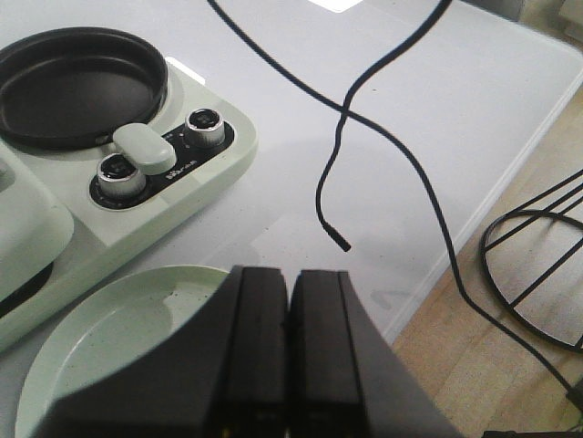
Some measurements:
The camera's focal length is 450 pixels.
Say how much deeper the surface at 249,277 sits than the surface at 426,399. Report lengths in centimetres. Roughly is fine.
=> 3
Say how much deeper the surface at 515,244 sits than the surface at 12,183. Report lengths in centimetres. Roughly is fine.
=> 114
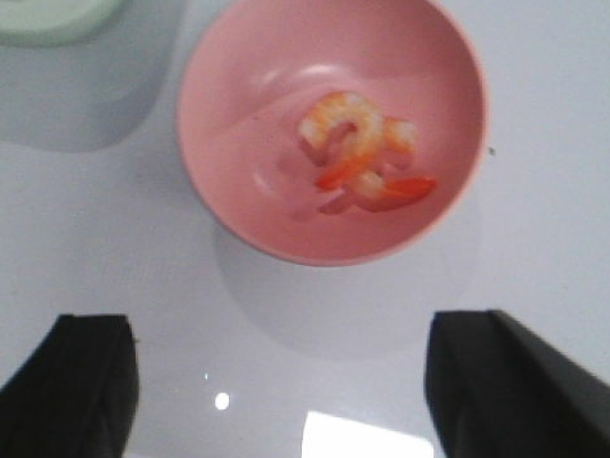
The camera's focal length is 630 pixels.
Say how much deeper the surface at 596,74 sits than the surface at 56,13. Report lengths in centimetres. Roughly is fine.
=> 7
